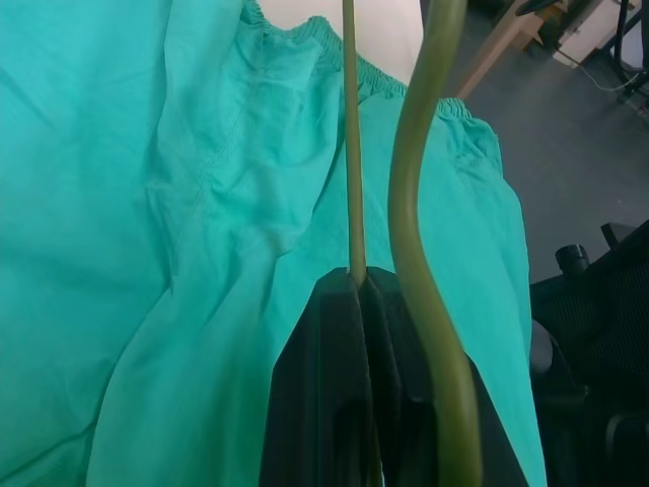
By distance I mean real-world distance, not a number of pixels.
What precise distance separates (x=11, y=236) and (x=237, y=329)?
0.078 m

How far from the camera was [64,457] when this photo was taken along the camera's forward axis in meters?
0.103

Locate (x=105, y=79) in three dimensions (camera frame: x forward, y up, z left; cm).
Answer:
(17.0, 7.1, 9.6)

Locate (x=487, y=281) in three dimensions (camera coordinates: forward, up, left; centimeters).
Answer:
(19.8, -1.9, -8.0)

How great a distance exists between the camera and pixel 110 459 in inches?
4.05

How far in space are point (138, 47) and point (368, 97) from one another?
0.138 m

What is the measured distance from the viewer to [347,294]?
0.075 meters

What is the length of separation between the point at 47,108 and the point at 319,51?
0.157 metres

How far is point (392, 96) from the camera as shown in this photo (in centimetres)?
27.2

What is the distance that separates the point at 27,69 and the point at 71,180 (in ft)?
0.190

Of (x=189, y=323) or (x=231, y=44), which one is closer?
(x=189, y=323)

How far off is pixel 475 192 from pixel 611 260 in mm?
417

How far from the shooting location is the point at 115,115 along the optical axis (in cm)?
16.3

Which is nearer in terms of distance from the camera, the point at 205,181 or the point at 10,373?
the point at 10,373

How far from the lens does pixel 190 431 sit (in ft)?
0.375

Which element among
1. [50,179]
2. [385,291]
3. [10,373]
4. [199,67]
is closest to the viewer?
[385,291]

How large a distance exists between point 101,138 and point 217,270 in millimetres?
73

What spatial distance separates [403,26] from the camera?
0.388 m

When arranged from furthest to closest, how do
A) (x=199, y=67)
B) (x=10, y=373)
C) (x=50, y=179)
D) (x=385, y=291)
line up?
(x=199, y=67) > (x=50, y=179) > (x=10, y=373) > (x=385, y=291)

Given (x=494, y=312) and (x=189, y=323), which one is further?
(x=494, y=312)

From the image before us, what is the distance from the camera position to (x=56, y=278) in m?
0.124

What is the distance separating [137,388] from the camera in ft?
0.372

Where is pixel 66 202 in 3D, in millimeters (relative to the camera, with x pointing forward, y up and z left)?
(138, 15, 92)
